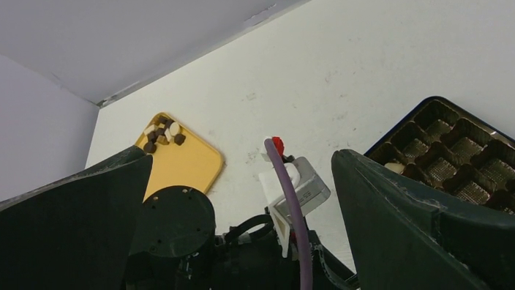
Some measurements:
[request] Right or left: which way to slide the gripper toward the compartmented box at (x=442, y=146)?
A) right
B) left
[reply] A
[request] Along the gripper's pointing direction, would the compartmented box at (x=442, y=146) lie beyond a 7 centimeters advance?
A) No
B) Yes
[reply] B
